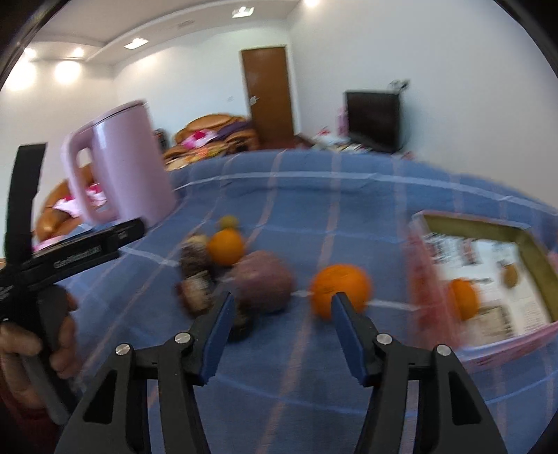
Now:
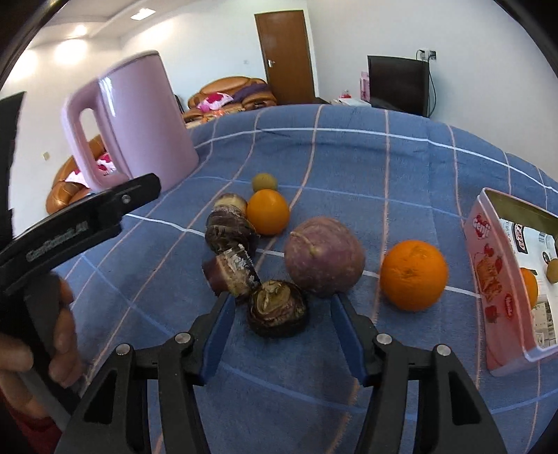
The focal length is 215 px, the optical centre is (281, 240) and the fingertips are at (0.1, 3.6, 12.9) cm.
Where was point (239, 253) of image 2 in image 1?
[198, 277]
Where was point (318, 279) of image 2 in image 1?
[256, 298]
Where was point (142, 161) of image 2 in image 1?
[130, 201]
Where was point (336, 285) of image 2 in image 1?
[269, 302]
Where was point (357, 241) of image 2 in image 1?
[288, 268]
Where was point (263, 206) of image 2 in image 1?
[221, 242]
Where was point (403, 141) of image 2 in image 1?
[351, 180]
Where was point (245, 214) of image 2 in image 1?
[208, 249]
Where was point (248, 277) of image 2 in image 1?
[204, 296]
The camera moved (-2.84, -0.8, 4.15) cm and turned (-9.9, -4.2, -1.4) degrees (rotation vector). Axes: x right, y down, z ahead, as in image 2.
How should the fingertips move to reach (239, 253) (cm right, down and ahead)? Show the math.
Match in image 1: (198, 277)
Lens distortion: too large to triangulate
Estimated depth ≈ 13.1 cm
Right of the camera = (x - centre x) × depth / focal length = (239 - 281) × 13.1 / 215 = -2.6 cm
Down from the camera = (y - centre y) × depth / focal length = (253 - 240) × 13.1 / 215 = 0.8 cm
From the fingertips = (right, down, depth) - fingertips = (-2.6, 0.8, 13.1) - (0.1, 3.6, 12.9) = (-2.7, -2.8, 0.2) cm
Is that point where the fingertips would close? no
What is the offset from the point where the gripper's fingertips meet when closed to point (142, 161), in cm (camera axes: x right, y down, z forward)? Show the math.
Match in image 1: (130, 201)
Lens distortion: too large to triangulate
Estimated depth ≈ 23.7 cm
Right of the camera ≈ -19.3 cm
Down from the camera ≈ -10.9 cm
From the fingertips = (right, down, depth) - fingertips = (-19.3, -10.9, 23.7) - (0.1, 3.6, 12.9) = (-19.4, -14.5, 10.8) cm
Is that point where the fingertips would close? no
